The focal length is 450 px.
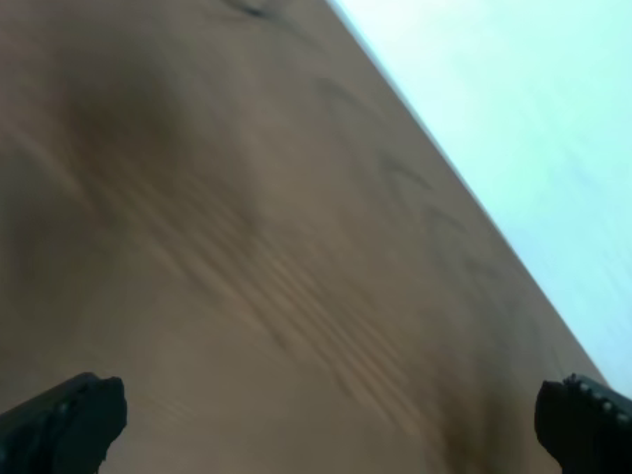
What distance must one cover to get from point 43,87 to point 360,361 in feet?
1.128

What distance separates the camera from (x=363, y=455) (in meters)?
0.429

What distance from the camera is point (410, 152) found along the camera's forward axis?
0.564 m

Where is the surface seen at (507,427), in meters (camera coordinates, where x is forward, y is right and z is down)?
(0.624, 0.270, 0.269)

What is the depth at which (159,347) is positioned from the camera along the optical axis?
315mm

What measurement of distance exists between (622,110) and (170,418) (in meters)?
0.527

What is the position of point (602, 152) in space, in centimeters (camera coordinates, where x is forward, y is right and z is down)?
(52.2, 34.0, -10.0)

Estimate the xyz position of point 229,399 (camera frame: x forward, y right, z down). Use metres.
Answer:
(0.345, -0.065, 0.123)

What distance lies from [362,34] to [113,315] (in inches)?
15.70

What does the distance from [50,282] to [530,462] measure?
2.251 feet

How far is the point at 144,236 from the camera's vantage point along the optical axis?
32.1cm

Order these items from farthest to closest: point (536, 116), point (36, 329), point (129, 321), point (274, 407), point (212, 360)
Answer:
1. point (536, 116)
2. point (274, 407)
3. point (212, 360)
4. point (129, 321)
5. point (36, 329)

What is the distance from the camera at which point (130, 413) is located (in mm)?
296

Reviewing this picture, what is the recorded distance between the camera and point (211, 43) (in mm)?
384

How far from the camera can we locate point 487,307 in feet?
2.096

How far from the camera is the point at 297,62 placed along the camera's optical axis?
1.482ft

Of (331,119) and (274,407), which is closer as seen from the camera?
(274,407)

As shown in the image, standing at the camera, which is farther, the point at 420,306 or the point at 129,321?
the point at 420,306

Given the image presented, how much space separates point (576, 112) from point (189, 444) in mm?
505

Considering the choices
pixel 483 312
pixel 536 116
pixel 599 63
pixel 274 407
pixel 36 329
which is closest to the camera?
pixel 36 329

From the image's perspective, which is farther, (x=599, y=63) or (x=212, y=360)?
(x=599, y=63)

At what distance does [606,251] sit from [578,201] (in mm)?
116

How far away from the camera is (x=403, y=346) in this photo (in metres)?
0.496
